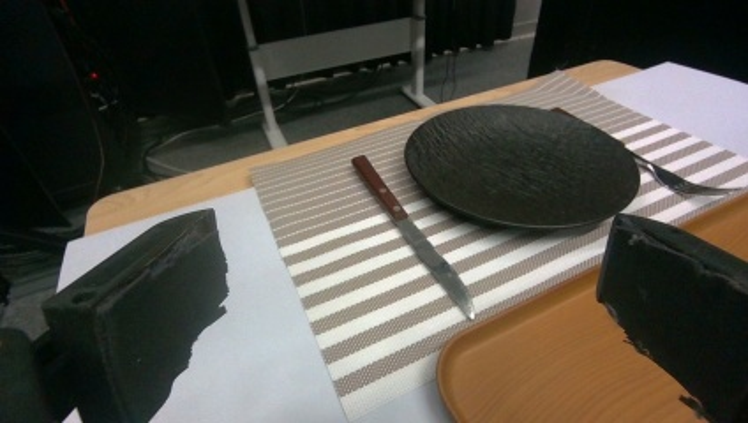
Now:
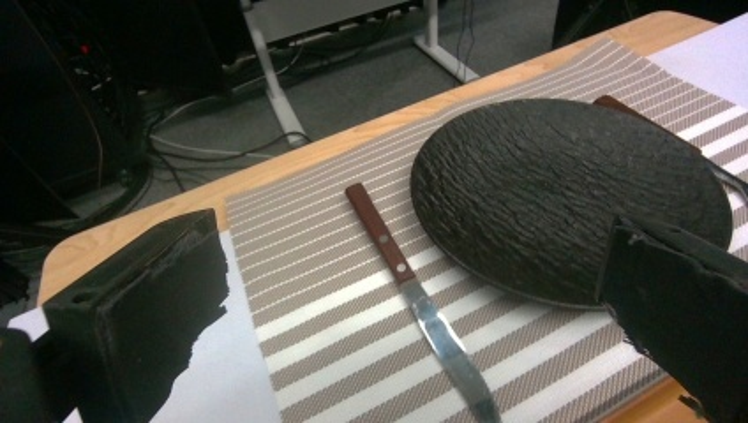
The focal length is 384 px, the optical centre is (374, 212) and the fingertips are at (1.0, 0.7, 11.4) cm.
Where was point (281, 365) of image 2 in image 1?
[300, 271]
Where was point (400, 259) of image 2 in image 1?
[396, 203]
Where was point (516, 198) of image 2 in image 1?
[485, 169]
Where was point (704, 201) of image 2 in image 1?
[623, 171]
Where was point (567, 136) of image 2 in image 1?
[526, 131]
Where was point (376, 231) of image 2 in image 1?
[377, 185]
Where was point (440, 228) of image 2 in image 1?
[428, 181]
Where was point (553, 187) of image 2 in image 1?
[514, 163]
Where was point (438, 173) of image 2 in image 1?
[426, 150]
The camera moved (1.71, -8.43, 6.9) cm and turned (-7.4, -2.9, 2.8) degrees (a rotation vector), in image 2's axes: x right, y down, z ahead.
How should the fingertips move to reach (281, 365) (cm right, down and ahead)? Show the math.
In image 1: (300, 271)
Lens distortion: small
Without the rotation = (300, 271) rotated by (7.4, 2.9, -2.8) degrees = (322, 224)
Disparity in y = 224 − 365 = -141 px
Pixels from centre = 224 − 212 = 12 px
Depth = (focal length × move down − pixels from centre × move ahead) ÷ disparity = (384 × (-8.43) − 12 × 6.9) ÷ (-141) = (-3237.12 − 82.8) ÷ (-141) = -3319.92 ÷ (-141) = 23.5 cm
Right of the camera = (x − centre x) × depth ÷ focal length = (281 − 374) × 23.5 ÷ 384 = -5.7 cm
Down from the camera = (y − centre y) × depth ÷ focal length = (365 − 212) × 23.5 ÷ 384 = 9.4 cm
From the fingertips = (right, down, depth) − fingertips = (-5.7, 9.4, 23.5) − (1.0, 0.7, 11.4) = (-6.7, 8.7, 12.1) cm
Is that point where the fingertips would close? no
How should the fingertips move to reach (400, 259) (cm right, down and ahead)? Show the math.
In image 1: (396, 203)
Lens distortion: small
Without the rotation = (396, 203) rotated by (7.4, 2.9, -2.8) degrees = (414, 151)
Disparity in y = 151 − 259 = -108 px
Pixels from centre = 151 − 212 = -61 px
Depth = (focal length × move down − pixels from centre × move ahead) ÷ disparity = (384 × (-8.43) − (-61) × 6.9) ÷ (-108) = (-3237.12 − (-420.9)) ÷ (-108) = -2816.22 ÷ (-108) = 26.1 cm
Right of the camera = (x − centre x) × depth ÷ focal length = (400 − 374) × 26.1 ÷ 384 = 1.8 cm
Down from the camera = (y − centre y) × depth ÷ focal length = (259 − 212) × 26.1 ÷ 384 = 3.2 cm
From the fingertips = (right, down, depth) − fingertips = (1.8, 3.2, 26.1) − (1.0, 0.7, 11.4) = (0.8, 2.5, 14.7) cm
Is that point where the fingertips would close? no
